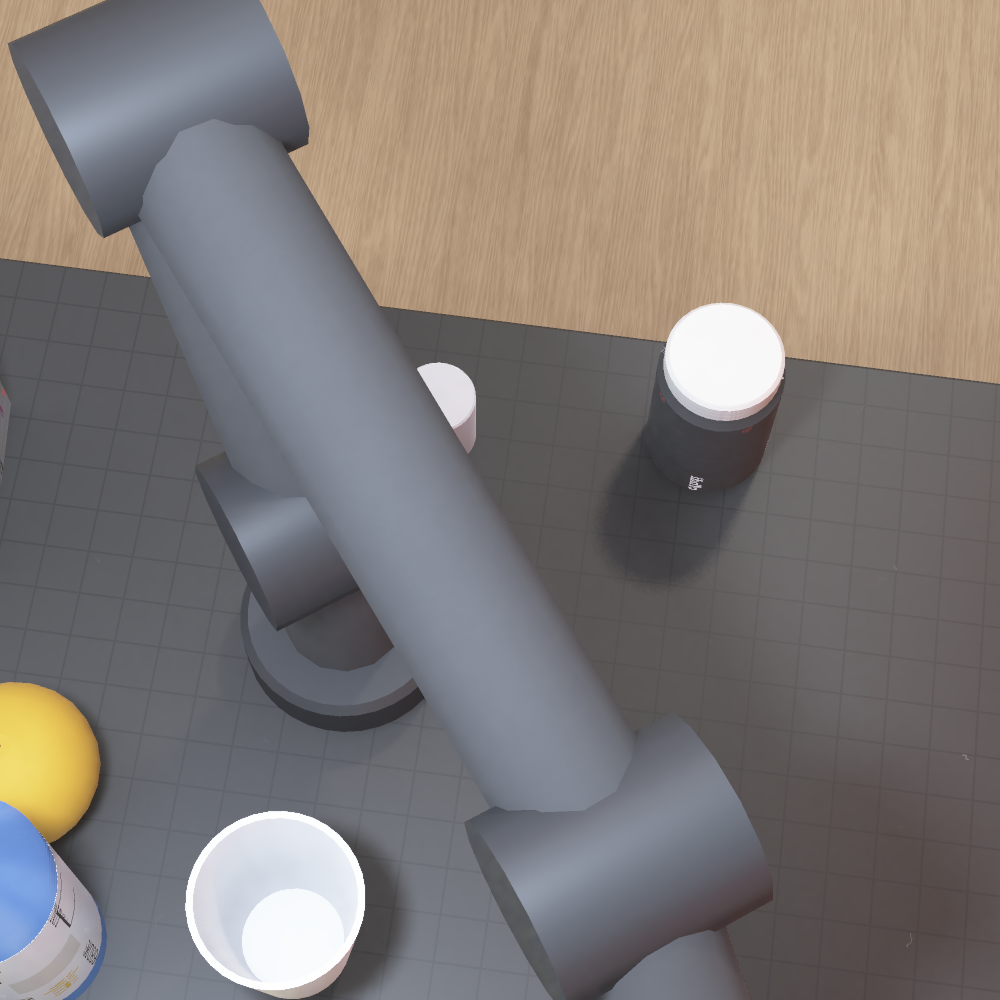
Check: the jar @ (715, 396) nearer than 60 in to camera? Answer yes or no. yes
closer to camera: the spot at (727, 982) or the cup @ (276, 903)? the spot at (727, 982)
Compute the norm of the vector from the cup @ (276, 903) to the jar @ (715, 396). 12.3 in
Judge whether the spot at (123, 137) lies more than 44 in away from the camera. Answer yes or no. no
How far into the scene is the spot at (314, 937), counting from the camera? 39.9 in
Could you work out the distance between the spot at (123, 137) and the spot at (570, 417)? 16.0 in
